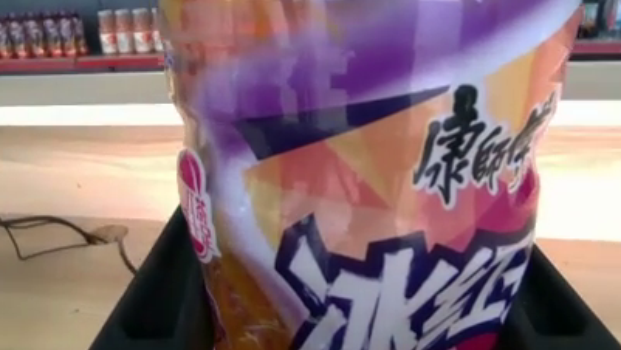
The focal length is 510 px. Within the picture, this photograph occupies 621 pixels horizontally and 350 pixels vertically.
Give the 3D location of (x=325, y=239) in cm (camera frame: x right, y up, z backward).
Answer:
(0.2, -0.9, -6.9)

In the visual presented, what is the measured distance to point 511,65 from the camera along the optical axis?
6.3cm

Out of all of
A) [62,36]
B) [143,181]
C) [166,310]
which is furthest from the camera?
[62,36]

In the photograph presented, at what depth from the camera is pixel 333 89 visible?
62mm

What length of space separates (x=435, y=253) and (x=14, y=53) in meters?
2.26

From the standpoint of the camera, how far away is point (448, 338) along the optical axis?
7.7 cm

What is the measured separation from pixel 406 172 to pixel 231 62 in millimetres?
26

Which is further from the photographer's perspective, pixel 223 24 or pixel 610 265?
pixel 610 265

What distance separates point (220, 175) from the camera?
7.2 centimetres

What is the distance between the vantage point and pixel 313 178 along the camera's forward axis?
0.07 m

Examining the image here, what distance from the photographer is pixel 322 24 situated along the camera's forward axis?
5.9 centimetres

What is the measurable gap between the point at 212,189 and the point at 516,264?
47 mm

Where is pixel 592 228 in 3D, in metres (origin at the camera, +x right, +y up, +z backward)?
(0.283, -0.054, -0.516)

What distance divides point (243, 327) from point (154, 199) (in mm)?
549

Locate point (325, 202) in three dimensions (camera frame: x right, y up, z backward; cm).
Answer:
(0.2, -0.4, -6.7)

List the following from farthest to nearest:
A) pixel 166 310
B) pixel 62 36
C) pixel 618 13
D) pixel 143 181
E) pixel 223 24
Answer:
1. pixel 62 36
2. pixel 618 13
3. pixel 143 181
4. pixel 166 310
5. pixel 223 24

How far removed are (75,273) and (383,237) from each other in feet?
1.73

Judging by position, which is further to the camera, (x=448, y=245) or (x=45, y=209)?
(x=45, y=209)

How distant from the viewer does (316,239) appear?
69 mm

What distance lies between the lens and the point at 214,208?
7.5cm

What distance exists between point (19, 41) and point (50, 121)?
1.76 meters

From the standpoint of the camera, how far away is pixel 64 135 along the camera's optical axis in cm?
59.1
